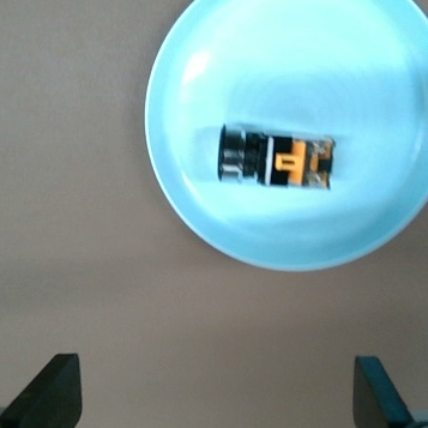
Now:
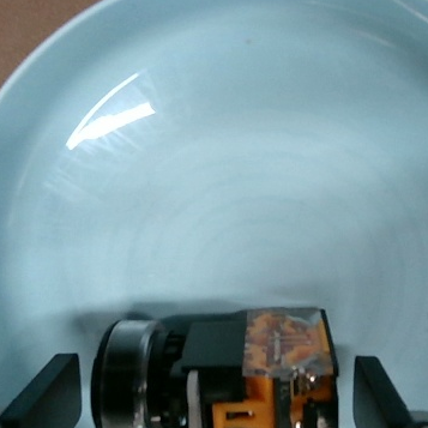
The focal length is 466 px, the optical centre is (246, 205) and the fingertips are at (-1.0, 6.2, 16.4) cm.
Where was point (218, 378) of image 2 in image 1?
[281, 142]
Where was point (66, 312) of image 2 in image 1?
[194, 127]
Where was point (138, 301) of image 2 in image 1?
[233, 123]
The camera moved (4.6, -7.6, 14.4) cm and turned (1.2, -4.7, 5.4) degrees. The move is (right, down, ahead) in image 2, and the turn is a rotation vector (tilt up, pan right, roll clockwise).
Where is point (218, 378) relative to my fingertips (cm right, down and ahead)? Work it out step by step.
Same point in image 1: (281, 142)
Lens distortion: small
With the camera's turn undone = (281, 142) rotated by (-1.2, 4.7, -5.4) degrees = (314, 147)
Shift in y = 147 - 378 = -231 px
Pixels from centre = 147 - 205 = -58 px
Depth = (focal length * move down - pixels from centre * move ahead) / shift = (466 * (-7.6) - (-58) * 14.4) / (-231) = (-3541.6 - (-835.2)) / (-231) = -2706.4 / (-231) = 11.7 cm
Right of the camera = (x - centre x) * depth / focal length = (218 - 246) * 11.7 / 466 = -0.7 cm
Down from the camera = (y - centre y) * depth / focal length = (378 - 205) * 11.7 / 466 = 4.3 cm
Offset = (right, down, depth) - fingertips = (-0.7, 4.3, 11.7) - (-1.0, 6.2, 16.4) = (0.3, -1.9, -4.7) cm
Would the fingertips close on that exact spot? no
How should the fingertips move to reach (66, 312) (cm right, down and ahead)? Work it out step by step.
Same point in image 1: (194, 127)
Lens distortion: small
With the camera's turn undone = (194, 127) rotated by (-1.2, 4.7, -5.4) degrees = (226, 141)
Shift in y = 141 - 312 = -171 px
Pixels from centre = 141 - 205 = -64 px
Depth = (focal length * move down - pixels from centre * move ahead) / shift = (466 * (-7.6) - (-64) * 14.4) / (-171) = (-3541.6 - (-921.6)) / (-171) = -2620 / (-171) = 15.3 cm
Right of the camera = (x - centre x) * depth / focal length = (66 - 246) * 15.3 / 466 = -5.9 cm
Down from the camera = (y - centre y) * depth / focal length = (312 - 205) * 15.3 / 466 = 3.5 cm
Offset = (right, down, depth) - fingertips = (-5.9, 3.5, 15.3) - (-1.0, 6.2, 16.4) = (-4.9, -2.7, -1.1) cm
Would the fingertips close on that exact spot? no
